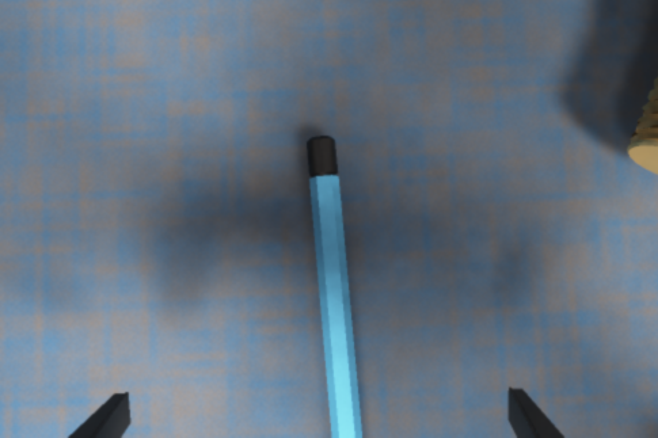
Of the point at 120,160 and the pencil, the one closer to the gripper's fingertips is the pencil.
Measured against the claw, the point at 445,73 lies right.
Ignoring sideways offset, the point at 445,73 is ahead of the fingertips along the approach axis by 5.8 centimeters.
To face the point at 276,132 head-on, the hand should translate 1.5 centimeters left and 5.8 centimeters up.
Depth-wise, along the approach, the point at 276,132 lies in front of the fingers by 5.2 centimeters.
